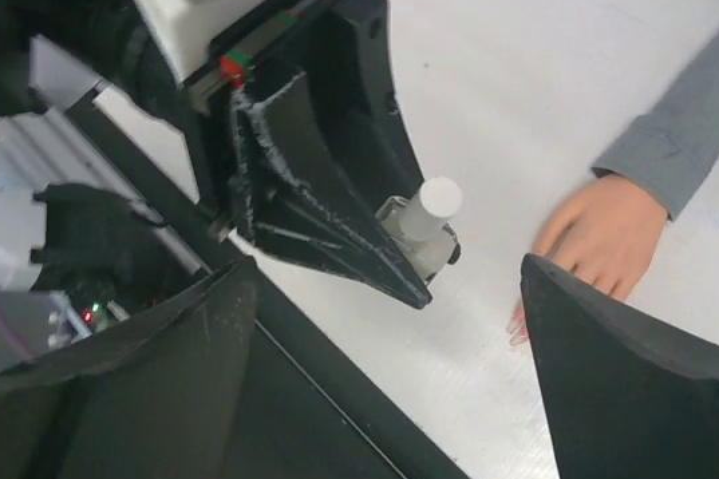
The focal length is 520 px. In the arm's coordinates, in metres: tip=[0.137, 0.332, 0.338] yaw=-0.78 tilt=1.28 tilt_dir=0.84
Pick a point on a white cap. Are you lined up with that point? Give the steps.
White cap: at (438, 200)
Spot straight below the gripper: (453, 372)
Gap right in the picture ≈ 0.013 m, after correcting for the viewing angle (in raw pixels, the point is left of the landing spot)
Gap up in the picture ≈ 0.030 m
Picture right, in the arm's axes = (cos(yaw), sin(yaw)) = (cos(-0.78), sin(-0.78)) = (0.711, -0.703)
Picture up, in the arm's axes = (-sin(yaw), cos(yaw)) = (0.703, 0.711)
Move = gap right · picture right + gap up · picture up = 0.013 · (0.711, -0.703) + 0.030 · (0.703, 0.711) = (0.030, 0.012) m
Goal = tip + move = (0.137, 0.332) + (0.030, 0.012) = (0.167, 0.344) m
Length of the move = √(0.030² + 0.012²) = 0.032 m
Lined up (within 0.02 m)? 0.032 ≥ 0.02, so no
